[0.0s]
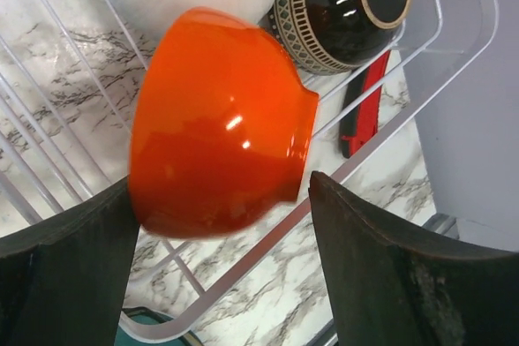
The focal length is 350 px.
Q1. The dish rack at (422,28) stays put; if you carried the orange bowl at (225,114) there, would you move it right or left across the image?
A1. Right

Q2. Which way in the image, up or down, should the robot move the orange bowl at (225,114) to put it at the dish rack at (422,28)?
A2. Up

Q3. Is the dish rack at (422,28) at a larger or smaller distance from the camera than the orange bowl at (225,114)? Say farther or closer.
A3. Farther

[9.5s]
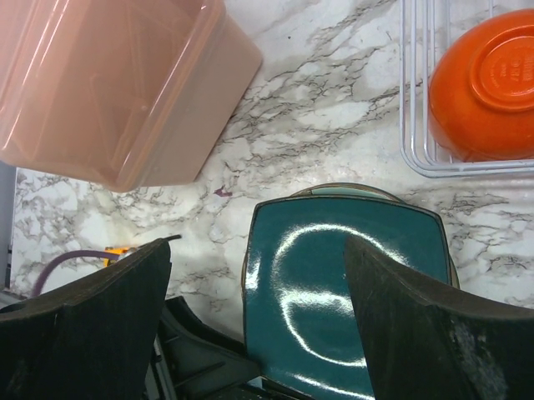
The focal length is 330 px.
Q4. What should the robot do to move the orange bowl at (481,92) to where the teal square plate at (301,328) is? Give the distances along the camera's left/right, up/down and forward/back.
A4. 4.2 inches left / 7.5 inches down / 4.0 inches forward

